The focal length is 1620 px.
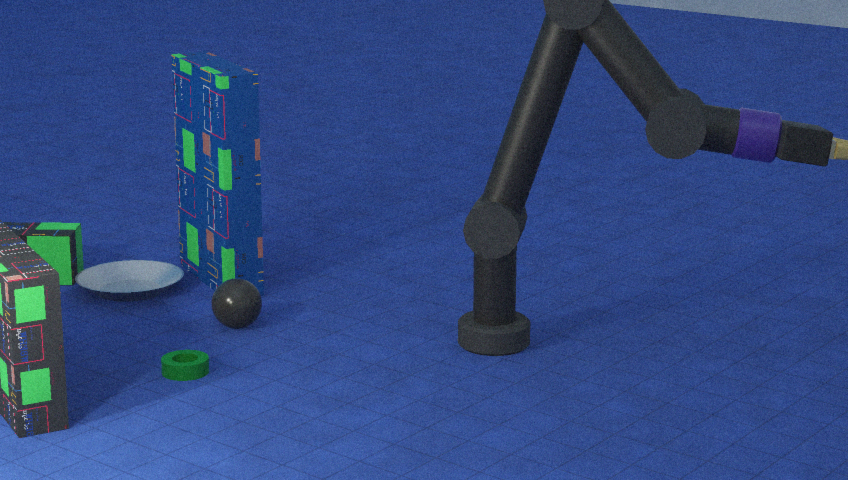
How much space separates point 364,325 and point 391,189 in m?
0.719

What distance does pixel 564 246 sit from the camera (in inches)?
99.16

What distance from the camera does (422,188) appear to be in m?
2.860

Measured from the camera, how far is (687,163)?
304.3 cm

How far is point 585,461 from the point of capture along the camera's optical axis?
68.64 inches

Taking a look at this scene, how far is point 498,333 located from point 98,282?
0.624 metres

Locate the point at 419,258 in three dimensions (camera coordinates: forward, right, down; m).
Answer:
(2.456, -0.007, 0.028)

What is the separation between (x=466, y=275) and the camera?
2375 millimetres

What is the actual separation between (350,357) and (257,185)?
0.322 m

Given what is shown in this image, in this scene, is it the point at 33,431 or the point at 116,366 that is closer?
the point at 33,431

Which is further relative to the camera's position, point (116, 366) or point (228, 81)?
point (228, 81)

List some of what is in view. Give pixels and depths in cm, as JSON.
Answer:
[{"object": "ball", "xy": [236, 303], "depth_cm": 211.2}]

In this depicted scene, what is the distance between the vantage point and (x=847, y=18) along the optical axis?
4.599 metres

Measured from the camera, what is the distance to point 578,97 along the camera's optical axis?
3641 mm

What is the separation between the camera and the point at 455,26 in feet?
15.149

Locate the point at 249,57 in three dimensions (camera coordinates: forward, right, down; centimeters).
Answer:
(412.5, -44.4, -46.5)

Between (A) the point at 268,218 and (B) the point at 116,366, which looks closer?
(B) the point at 116,366

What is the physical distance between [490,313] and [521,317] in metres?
0.055
